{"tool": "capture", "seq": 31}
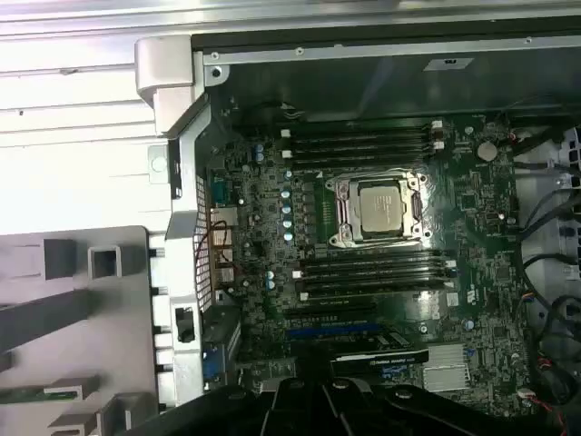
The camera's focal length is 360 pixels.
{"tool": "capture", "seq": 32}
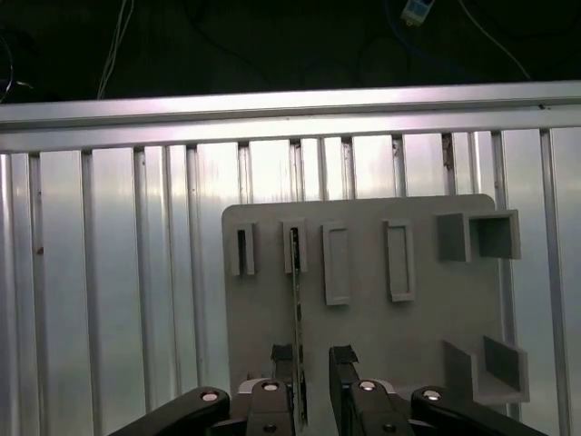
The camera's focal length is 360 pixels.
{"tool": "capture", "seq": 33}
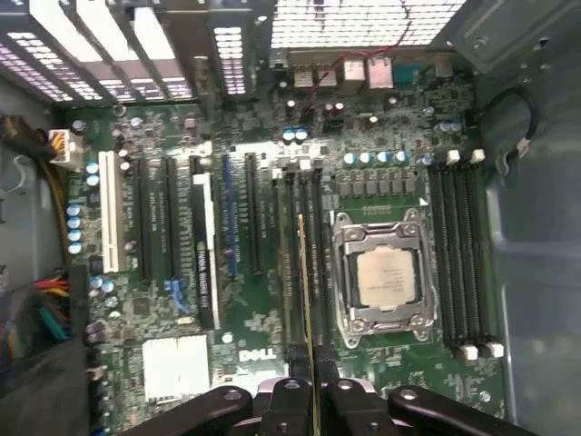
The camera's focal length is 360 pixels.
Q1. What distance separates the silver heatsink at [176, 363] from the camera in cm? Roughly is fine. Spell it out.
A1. Twenty-five centimetres.

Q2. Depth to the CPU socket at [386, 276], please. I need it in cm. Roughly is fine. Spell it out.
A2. Twenty-seven centimetres.

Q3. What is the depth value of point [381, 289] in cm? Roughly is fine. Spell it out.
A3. Twenty-seven centimetres.

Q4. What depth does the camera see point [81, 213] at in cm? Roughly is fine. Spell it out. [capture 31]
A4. Thirty-seven centimetres.

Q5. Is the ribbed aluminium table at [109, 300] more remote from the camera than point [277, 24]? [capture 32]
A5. No.

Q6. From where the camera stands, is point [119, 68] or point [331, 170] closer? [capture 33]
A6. Point [119, 68].

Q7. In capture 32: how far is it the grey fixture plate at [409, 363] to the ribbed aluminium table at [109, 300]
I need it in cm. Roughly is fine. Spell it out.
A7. Twenty-three centimetres.

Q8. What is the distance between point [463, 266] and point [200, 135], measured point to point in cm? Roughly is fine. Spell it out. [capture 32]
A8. Twenty-two centimetres.

